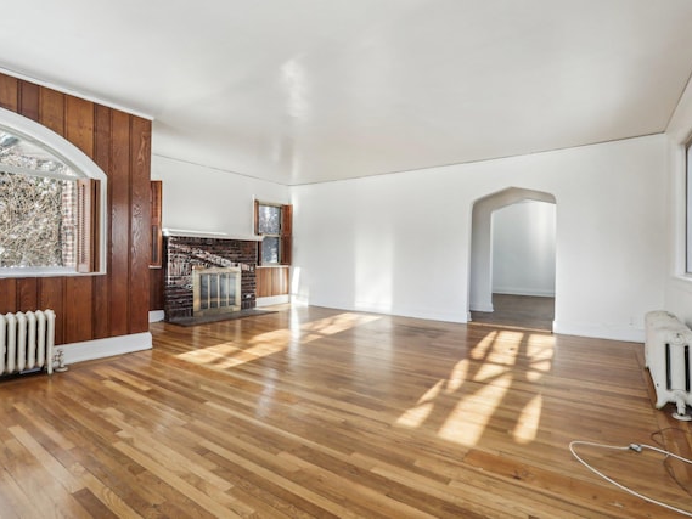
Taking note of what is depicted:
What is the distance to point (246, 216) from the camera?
7928 millimetres

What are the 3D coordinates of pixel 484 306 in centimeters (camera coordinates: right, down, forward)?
(287, 98, 805)

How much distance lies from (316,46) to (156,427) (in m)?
2.96

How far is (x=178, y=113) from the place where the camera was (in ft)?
14.9

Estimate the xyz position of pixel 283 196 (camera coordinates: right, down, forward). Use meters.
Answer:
(-1.41, -1.44, 8.80)

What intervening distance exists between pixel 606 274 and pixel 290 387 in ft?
15.3

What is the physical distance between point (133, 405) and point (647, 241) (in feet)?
20.0

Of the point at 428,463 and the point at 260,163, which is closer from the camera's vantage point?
the point at 428,463

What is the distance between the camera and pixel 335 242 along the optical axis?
8227 mm

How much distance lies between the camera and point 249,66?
3372 millimetres

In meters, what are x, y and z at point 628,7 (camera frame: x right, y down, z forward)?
(1.82, -1.63, 2.51)

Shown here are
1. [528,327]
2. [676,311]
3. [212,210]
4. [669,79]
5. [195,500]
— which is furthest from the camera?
[212,210]

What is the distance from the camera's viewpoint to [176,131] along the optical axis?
5241mm

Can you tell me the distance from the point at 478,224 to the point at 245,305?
199 inches

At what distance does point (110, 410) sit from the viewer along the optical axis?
2.77 m

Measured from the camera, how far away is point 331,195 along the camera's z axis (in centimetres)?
827

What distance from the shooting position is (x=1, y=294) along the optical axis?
3.48m

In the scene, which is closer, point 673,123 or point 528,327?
point 673,123

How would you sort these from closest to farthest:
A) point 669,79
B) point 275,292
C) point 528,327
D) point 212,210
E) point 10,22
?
point 10,22 → point 669,79 → point 528,327 → point 212,210 → point 275,292

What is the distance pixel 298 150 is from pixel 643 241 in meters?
4.96

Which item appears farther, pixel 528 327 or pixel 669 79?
pixel 528 327

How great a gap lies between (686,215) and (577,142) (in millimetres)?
1727

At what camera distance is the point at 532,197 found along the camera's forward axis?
7.39 m
